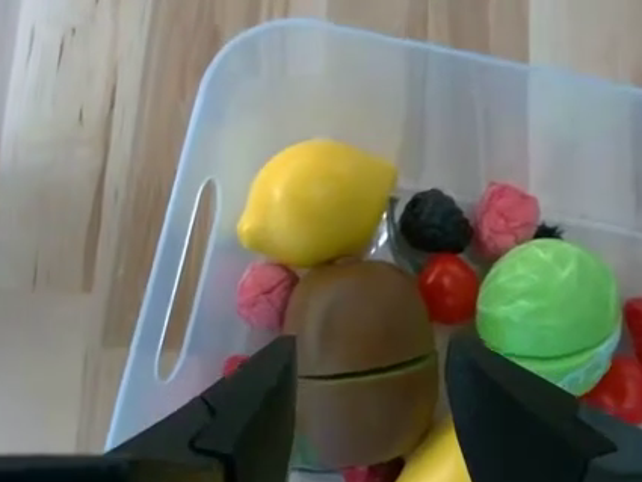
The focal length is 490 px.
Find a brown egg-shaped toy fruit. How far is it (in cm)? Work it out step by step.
Location: (358, 324)
Endpoints: (350, 264), (376, 463)
Span in pixels = sqrt((376 - 350)^2 + (463 - 264)^2) = 201 px
Physical span: about 6.3 cm
Depth = focal length * physical span / span in pixels = 490 * 6.3 / 201 = 15.4 cm
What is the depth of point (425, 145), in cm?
19.9
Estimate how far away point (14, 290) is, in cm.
19.1
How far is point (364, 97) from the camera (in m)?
0.201
